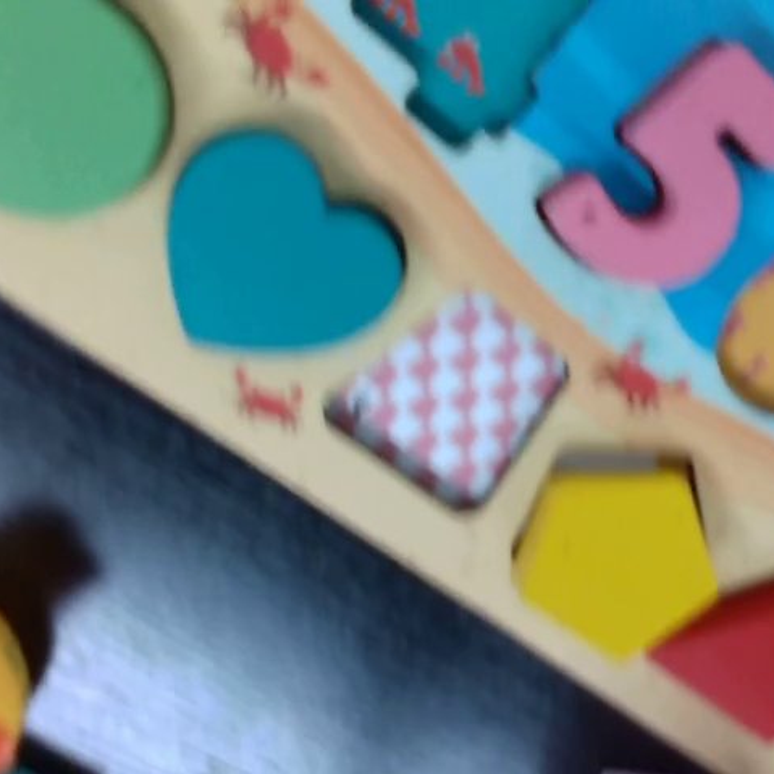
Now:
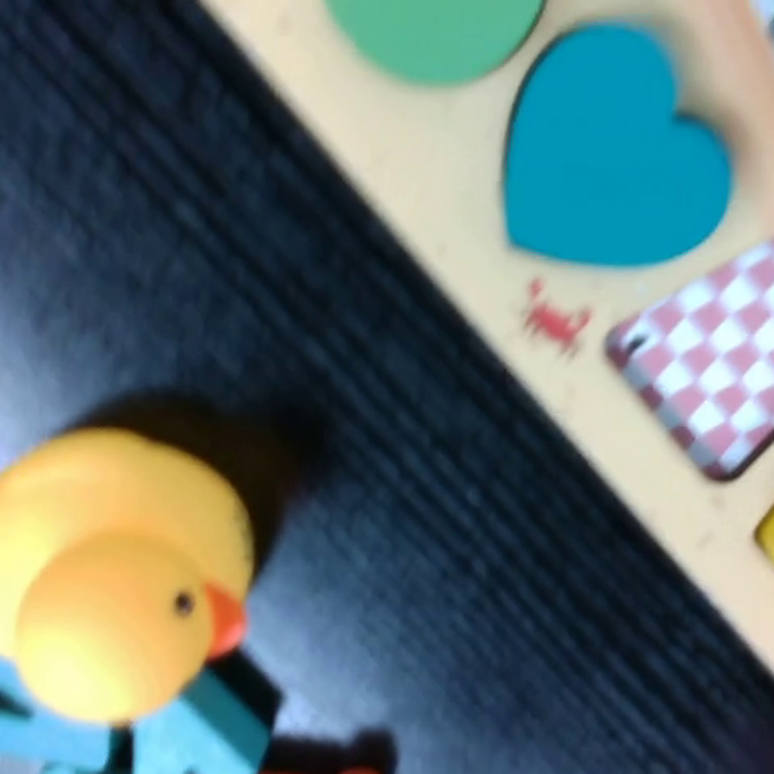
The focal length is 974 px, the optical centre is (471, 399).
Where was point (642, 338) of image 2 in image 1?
[362, 399]
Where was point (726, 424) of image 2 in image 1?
[465, 457]
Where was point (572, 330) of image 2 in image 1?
[289, 406]
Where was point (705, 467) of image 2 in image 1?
[454, 501]
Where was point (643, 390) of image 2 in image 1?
[377, 446]
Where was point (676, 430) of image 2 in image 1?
[418, 475]
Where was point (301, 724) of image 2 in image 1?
out of view
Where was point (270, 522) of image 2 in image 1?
[47, 625]
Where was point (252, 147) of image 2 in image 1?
out of view
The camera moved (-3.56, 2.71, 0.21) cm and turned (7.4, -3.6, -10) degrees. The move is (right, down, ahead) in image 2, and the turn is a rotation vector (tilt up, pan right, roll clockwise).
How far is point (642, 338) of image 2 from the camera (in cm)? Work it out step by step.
Same point in image 1: (362, 399)
Lens distortion: small
With the camera's turn undone = (362, 399) rotated by (-7.4, 3.6, 10) degrees = (413, 511)
Parallax in x = 413 - 642 = -229 px
Pixels from centre = 413 - 471 = -58 px
Depth = (focal length * move right - pixels from centre * move ahead) / parallax = (974 * (-3.56) - (-58) * 0.21) / (-229) = (-3467.44 - (-12.18)) / (-229) = -3455.26 / (-229) = 15.1 cm
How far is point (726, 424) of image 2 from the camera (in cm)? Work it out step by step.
Same point in image 1: (465, 457)
Lens distortion: small
With the camera's turn undone = (465, 457) rotated by (-7.4, 3.6, 10) degrees = (505, 588)
Parallax in x = 505 - 726 = -221 px
Pixels from centre = 505 - 471 = 34 px
Depth = (focal length * move right - pixels from centre * move ahead) / parallax = (974 * (-3.56) - 34 * 0.21) / (-221) = (-3467.44 - 7.14) / (-221) = -3474.58 / (-221) = 15.7 cm
